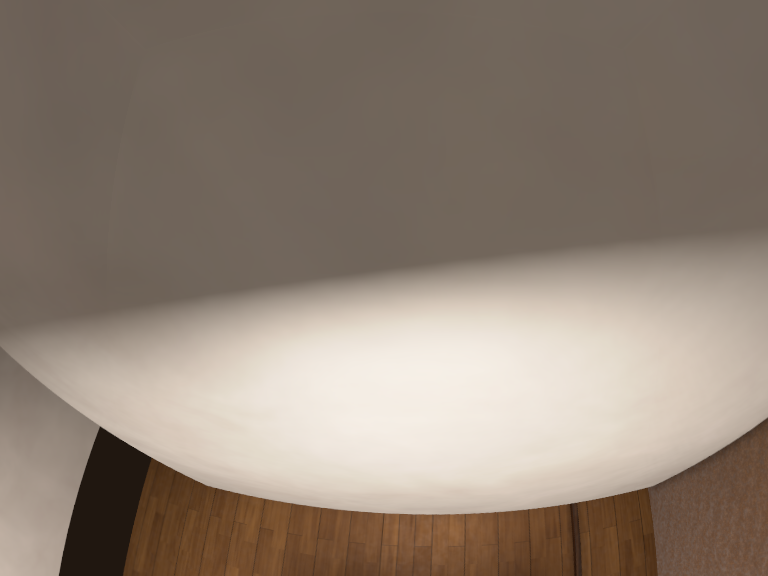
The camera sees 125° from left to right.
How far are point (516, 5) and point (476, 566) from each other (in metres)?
2.555

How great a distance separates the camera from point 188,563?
1788 millimetres

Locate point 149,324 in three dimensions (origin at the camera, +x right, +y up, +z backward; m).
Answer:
(-0.241, -0.038, -0.307)

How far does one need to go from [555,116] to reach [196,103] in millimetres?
180

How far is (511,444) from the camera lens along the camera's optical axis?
483 millimetres

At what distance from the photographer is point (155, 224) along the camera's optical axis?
0.209 meters

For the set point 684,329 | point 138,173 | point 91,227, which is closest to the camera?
point 138,173

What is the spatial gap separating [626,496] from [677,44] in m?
2.849

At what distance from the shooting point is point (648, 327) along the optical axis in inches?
10.04

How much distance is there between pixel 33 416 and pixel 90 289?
179.6 cm

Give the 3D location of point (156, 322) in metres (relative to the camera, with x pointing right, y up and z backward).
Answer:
(-0.228, -0.035, -0.303)

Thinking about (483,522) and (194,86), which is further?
(483,522)

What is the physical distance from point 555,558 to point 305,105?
2.660 meters

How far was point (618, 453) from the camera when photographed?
1.852 feet

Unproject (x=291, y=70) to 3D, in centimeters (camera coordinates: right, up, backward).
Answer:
(-4.2, 10.0, -13.7)

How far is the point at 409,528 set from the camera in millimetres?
1967

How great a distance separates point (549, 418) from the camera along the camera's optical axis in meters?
0.403

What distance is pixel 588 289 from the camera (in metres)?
0.227

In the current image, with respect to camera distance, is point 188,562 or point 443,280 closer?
point 443,280

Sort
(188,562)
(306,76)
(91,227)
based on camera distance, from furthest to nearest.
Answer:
(188,562)
(91,227)
(306,76)

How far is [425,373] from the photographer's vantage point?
1.066 ft

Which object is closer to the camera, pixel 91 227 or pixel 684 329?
pixel 91 227

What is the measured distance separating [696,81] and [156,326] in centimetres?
46.5
